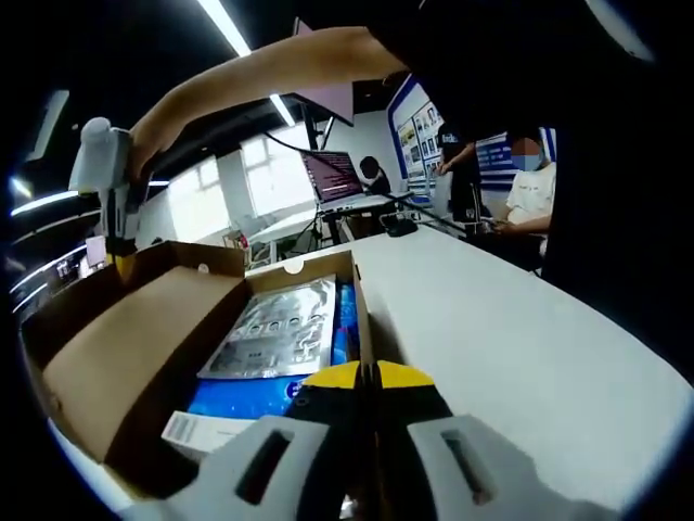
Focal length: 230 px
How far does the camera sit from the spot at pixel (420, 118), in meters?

I'd say 2.692 meters.

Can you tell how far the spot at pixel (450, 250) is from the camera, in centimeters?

The depth is 45.8 centimeters.

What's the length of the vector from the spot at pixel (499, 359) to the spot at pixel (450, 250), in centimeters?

I get 31.9 centimeters.

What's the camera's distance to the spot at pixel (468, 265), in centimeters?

The spot at pixel (468, 265) sits about 37.1 centimeters away.

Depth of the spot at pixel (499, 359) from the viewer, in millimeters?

Roughly 169 millimeters from the viewpoint.

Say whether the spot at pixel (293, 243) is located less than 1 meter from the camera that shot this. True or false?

False

